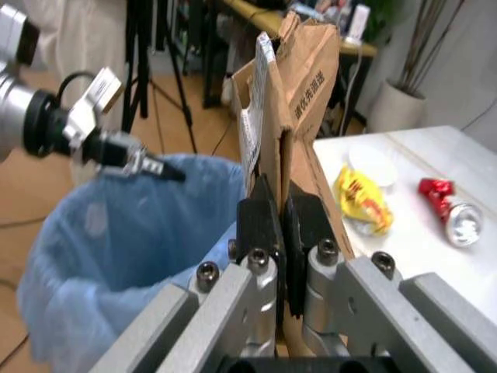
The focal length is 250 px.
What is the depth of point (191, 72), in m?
2.60
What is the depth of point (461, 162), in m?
0.65
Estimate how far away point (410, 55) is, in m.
2.12
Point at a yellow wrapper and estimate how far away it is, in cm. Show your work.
Location: (361, 201)
Edges: (350, 218), (375, 183)
Size in pixels = √((375 − 350)² + (218 − 183)²) = 43 px
Physical size ≈ 6.3 cm
Depth = focal length × physical size / size in pixels = 250 × 6.3 / 43 = 36.6 cm
